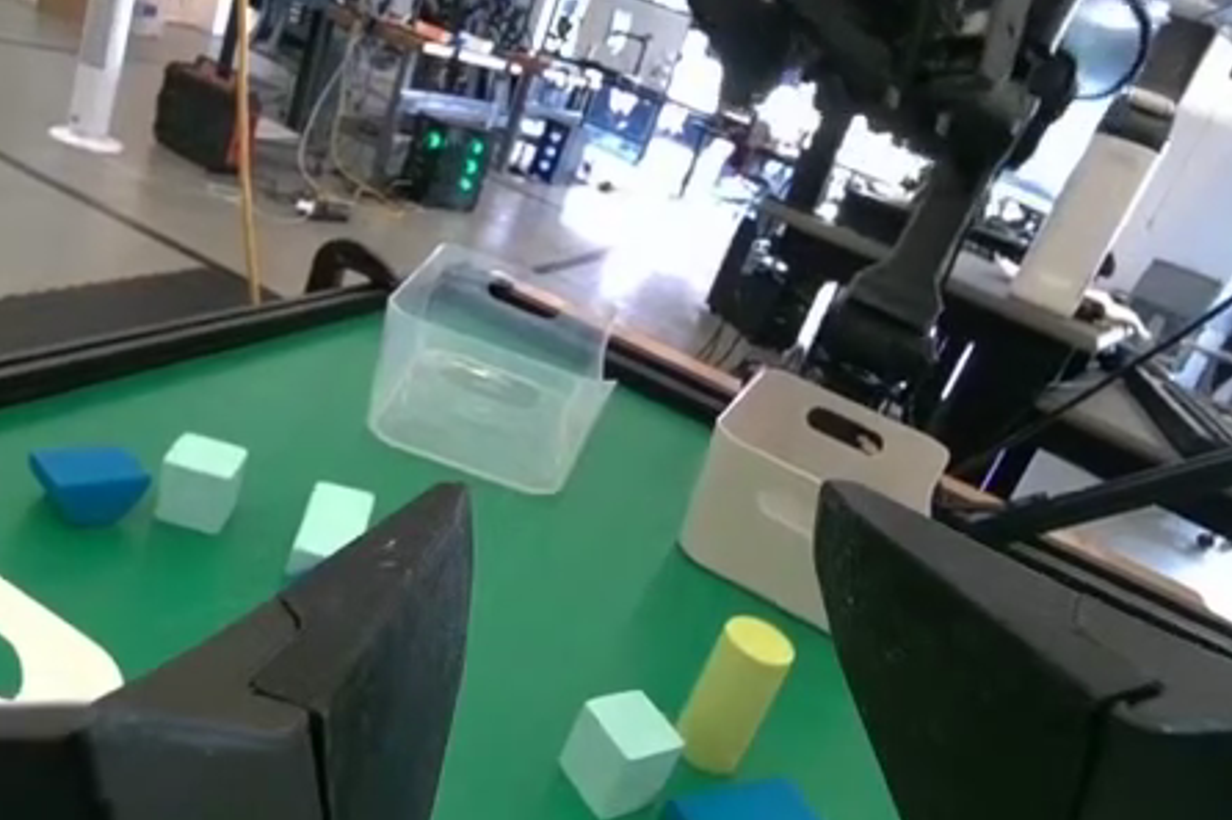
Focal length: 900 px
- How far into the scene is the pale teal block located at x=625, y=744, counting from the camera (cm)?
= 32.3
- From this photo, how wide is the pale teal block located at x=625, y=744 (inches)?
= 1.6
